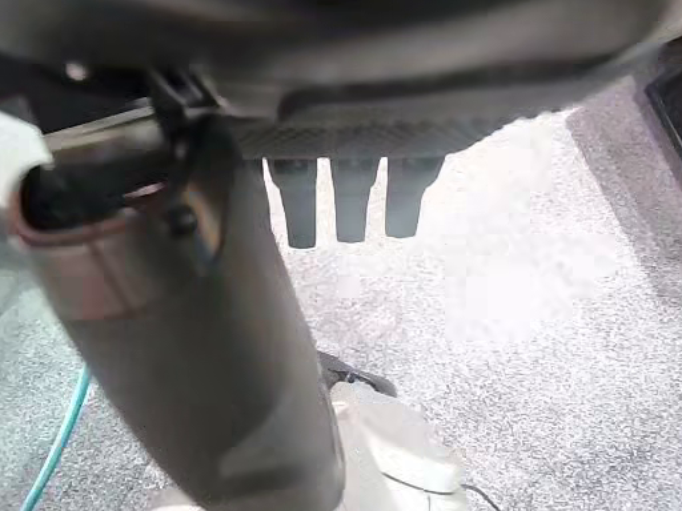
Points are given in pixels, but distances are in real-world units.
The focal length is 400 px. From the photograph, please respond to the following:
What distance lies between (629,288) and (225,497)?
781mm

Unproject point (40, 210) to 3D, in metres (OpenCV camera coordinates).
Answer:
(-0.043, -0.006, 0.055)

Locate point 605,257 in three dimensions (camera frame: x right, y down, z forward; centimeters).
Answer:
(44.1, 0.3, 70.5)

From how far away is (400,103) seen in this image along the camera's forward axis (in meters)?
0.057

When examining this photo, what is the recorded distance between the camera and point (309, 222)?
13.1 centimetres

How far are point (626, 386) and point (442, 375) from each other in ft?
0.920

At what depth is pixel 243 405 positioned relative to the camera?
0.073 m

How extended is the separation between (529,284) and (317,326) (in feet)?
1.155

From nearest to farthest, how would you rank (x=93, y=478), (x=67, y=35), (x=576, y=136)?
1. (x=67, y=35)
2. (x=93, y=478)
3. (x=576, y=136)

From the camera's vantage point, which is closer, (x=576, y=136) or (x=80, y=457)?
(x=80, y=457)

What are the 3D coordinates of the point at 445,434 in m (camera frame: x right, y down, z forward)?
(0.146, 0.252, 0.571)

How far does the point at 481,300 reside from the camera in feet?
2.154

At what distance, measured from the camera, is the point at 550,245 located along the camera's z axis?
0.702 meters

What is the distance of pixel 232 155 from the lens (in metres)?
0.064

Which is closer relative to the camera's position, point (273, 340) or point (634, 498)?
point (273, 340)

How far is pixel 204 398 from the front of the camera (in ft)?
0.226

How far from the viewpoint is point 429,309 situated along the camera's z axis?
2.097ft

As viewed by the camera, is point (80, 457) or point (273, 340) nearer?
point (273, 340)

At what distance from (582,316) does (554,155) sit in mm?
304

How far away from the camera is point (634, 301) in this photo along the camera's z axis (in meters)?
0.680

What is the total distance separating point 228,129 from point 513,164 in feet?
2.560

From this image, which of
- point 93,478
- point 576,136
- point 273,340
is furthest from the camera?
point 576,136

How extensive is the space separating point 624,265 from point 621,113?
355 mm
